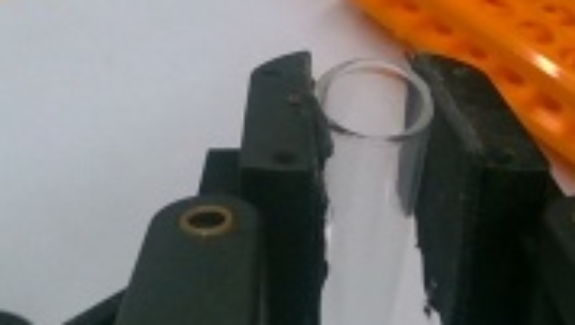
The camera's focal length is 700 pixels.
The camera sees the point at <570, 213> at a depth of 7.5cm.
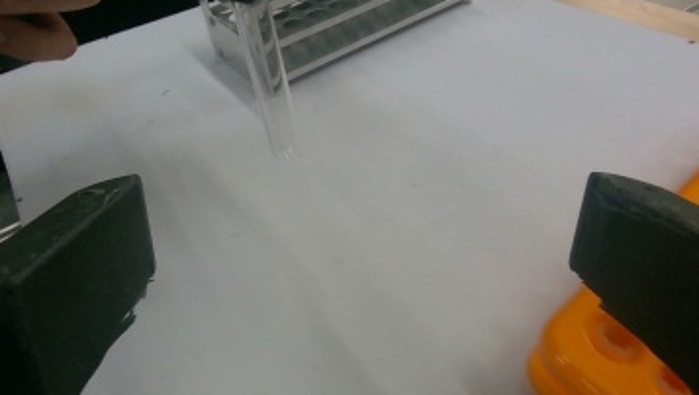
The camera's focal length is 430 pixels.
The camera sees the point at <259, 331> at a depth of 20.7cm.
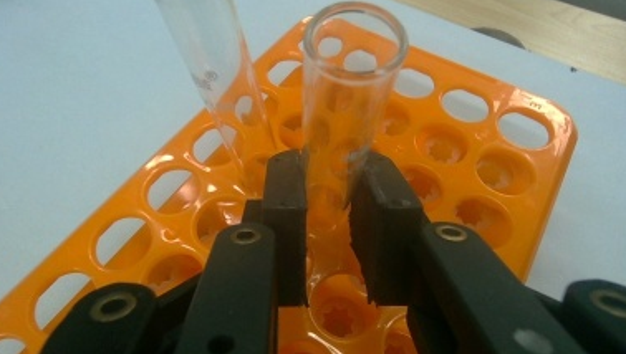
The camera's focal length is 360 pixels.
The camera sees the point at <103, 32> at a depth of 24.0cm.
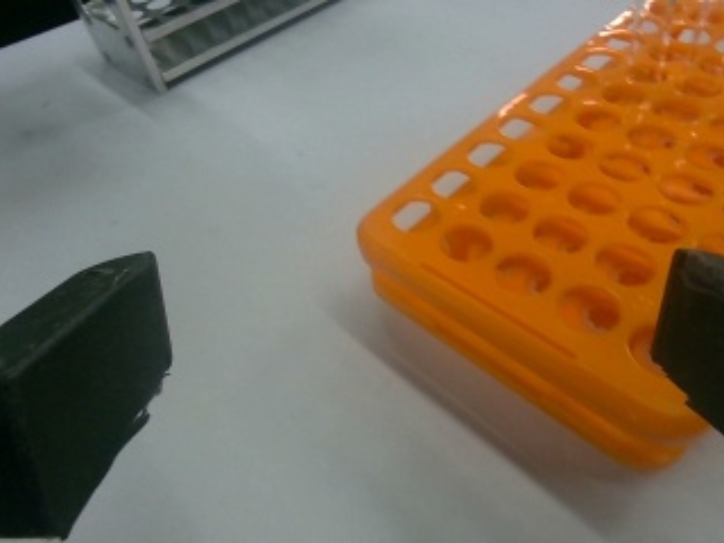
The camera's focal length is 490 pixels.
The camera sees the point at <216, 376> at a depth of 20.4cm.
